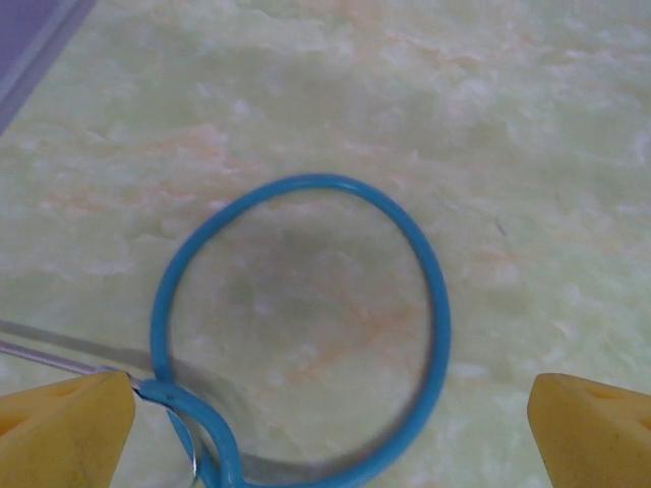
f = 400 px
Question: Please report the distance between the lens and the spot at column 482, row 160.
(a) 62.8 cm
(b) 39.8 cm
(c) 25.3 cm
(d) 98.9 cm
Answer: c

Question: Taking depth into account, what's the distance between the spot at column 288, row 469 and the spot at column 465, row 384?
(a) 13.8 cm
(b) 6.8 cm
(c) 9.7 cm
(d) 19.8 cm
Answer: c

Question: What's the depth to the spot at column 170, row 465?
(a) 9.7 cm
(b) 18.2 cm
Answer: b

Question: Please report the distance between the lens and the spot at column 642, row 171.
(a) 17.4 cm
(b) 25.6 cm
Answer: b

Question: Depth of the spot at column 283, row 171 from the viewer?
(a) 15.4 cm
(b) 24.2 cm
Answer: b

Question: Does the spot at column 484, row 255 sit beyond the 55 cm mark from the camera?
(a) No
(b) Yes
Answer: a

